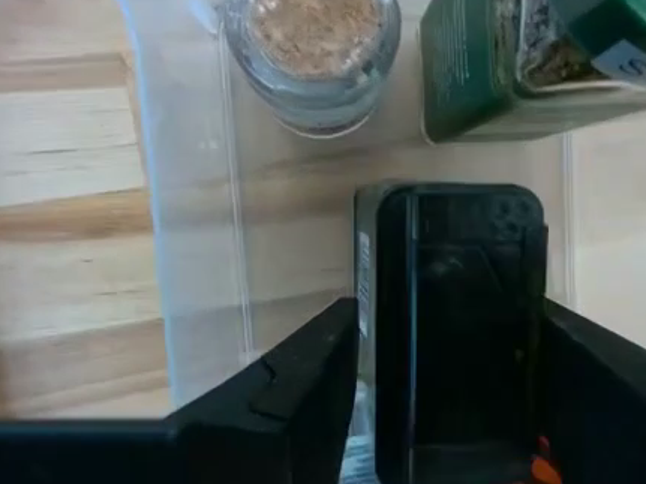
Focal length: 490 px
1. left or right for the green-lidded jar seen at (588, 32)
right
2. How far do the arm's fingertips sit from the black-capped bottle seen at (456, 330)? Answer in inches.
0.9 inches
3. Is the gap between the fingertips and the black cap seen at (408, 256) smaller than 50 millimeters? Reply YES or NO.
YES
